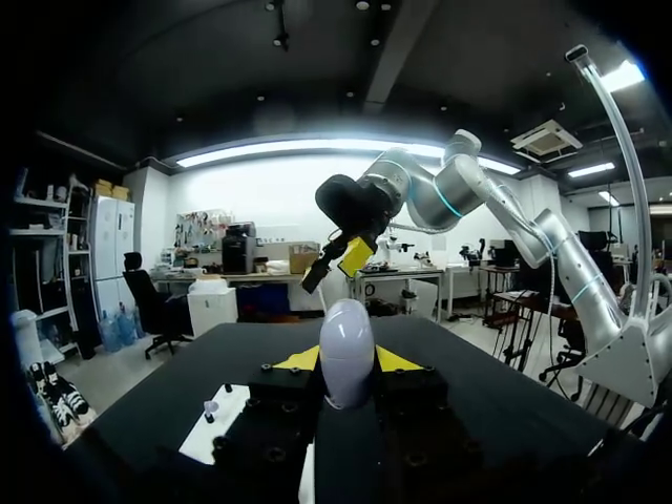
the spot at (217, 257) range from camera (metres):
2.83
the spot at (387, 86) distance to camera (metres):
1.94
point-to-point distance the case at (347, 351)–the spot at (217, 257) (metres):
3.38
the case at (347, 351) distance from viewpoint (metres):
0.08
the spot at (387, 86)–the spot at (427, 205) distance (metres):
2.50
distance between the spot at (321, 164) and the spot at (519, 209) (metres):
3.06
depth of the spot at (519, 209) (metres):
0.49
